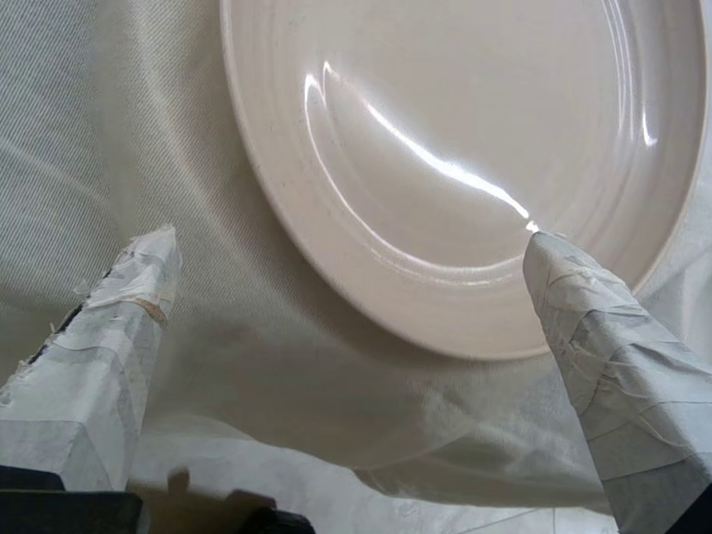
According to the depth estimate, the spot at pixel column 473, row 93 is 19 centimetres from the camera.
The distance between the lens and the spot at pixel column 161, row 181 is 15 centimetres.
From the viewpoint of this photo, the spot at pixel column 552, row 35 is 21 centimetres away.
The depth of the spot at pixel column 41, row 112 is 14 centimetres.
